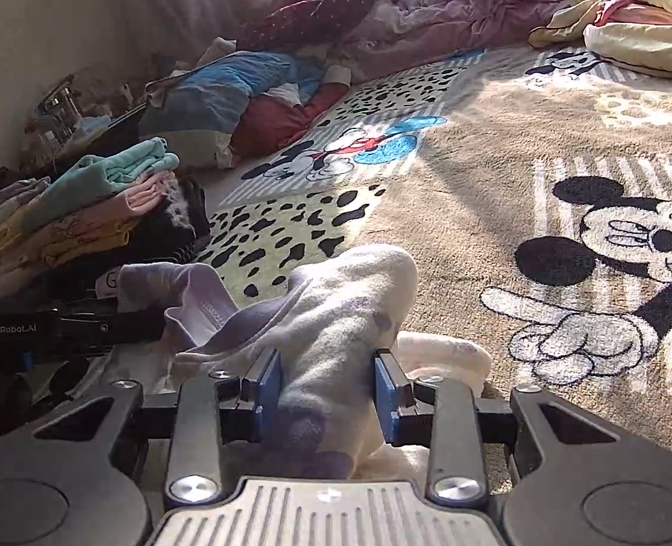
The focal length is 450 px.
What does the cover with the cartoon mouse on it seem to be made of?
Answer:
Soft, fuzzy fabric
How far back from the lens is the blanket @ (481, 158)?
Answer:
50.0 centimetres.
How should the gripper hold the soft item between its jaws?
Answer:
Close the jaws firmly enough to keep hold of it, then lift slowly so it doesn't slip or snag.
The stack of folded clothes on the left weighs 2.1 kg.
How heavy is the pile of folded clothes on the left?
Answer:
The pile of folded clothes weighs 2.1 kg.
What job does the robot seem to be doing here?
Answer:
It seems to be picking up or folding clothes on a bed.
